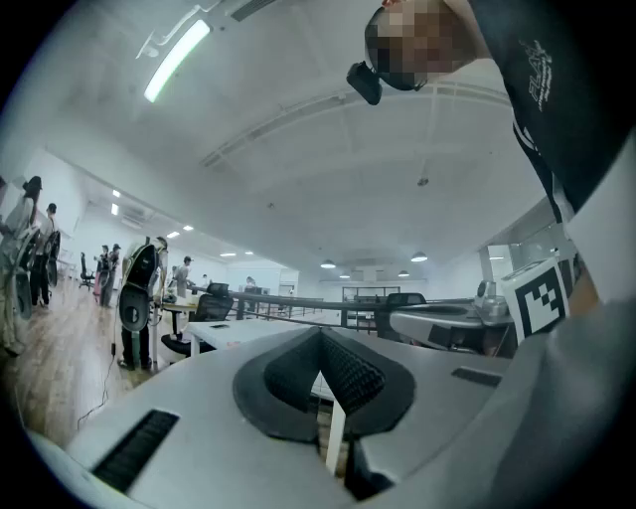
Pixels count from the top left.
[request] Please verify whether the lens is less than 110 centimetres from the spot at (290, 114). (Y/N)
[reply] N.
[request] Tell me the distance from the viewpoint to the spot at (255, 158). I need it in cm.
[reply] 258.3 centimetres from the camera.
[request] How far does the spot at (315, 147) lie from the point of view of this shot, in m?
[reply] Depth: 2.391 metres.
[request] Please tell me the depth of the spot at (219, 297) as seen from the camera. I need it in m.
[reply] I'd estimate 1.694 metres.
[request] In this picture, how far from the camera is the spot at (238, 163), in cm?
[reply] 265.5 centimetres or so.
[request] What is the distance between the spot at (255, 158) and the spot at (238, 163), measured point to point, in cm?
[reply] ~44.9 centimetres
